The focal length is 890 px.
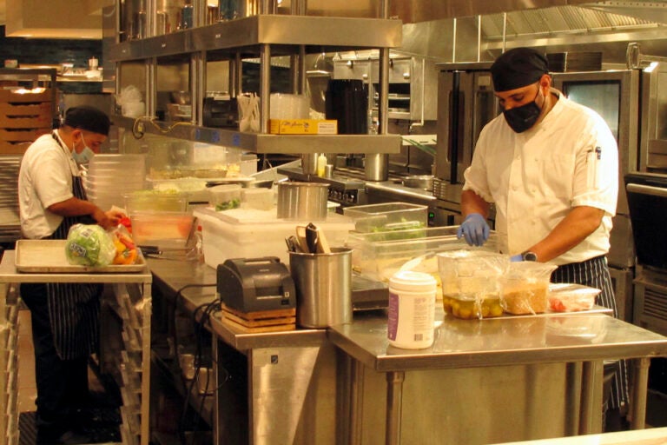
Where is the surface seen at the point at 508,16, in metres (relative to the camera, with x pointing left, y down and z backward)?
(-1.46, -1.72, -7.44)

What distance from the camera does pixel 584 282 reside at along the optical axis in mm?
3572

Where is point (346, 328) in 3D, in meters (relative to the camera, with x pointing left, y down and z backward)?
(-0.04, 0.33, -2.80)

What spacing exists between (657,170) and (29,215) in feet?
11.2

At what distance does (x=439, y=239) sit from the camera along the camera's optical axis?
3592 mm

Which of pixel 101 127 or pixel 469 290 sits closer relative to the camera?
pixel 469 290

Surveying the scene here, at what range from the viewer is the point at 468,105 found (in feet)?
19.9

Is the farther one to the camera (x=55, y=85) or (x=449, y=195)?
(x=55, y=85)

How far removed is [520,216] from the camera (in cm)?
368

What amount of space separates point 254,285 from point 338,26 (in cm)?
110

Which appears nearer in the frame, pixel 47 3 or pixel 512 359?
pixel 512 359

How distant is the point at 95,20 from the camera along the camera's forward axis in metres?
9.44

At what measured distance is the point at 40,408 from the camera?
4.52 m

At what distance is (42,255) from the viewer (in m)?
3.63

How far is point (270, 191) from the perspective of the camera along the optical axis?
4047 mm

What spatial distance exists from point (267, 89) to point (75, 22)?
21.3 ft

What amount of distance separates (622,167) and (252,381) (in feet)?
9.64

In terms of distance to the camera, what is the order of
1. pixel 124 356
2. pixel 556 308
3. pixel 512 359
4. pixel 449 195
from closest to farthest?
pixel 512 359 → pixel 556 308 → pixel 124 356 → pixel 449 195

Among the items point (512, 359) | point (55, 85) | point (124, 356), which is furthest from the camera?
point (55, 85)

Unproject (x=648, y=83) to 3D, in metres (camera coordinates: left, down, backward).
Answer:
(-1.71, -0.75, -4.85)

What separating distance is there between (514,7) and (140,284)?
217cm

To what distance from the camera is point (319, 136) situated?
3.36 m

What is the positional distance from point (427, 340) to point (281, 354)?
1.67 ft
